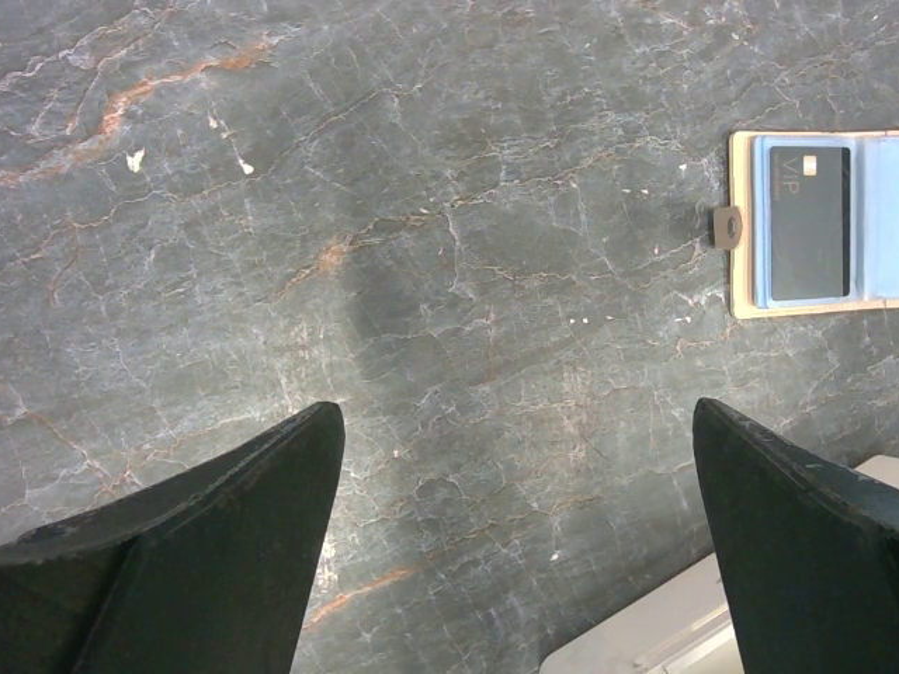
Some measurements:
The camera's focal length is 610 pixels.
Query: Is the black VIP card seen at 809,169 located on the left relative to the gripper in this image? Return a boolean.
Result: false
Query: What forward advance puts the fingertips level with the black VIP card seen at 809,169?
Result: 21.0 cm
